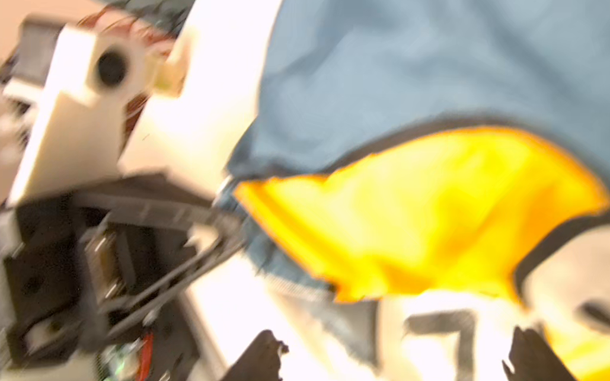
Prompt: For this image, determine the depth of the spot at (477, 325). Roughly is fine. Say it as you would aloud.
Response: twenty-two centimetres

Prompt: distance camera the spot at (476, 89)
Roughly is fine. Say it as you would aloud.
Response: twelve centimetres

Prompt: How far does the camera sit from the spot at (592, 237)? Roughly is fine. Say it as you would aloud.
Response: eleven centimetres

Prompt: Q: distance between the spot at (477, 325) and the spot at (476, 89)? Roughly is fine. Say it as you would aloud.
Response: sixteen centimetres

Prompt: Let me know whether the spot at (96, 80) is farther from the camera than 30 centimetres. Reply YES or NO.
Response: NO

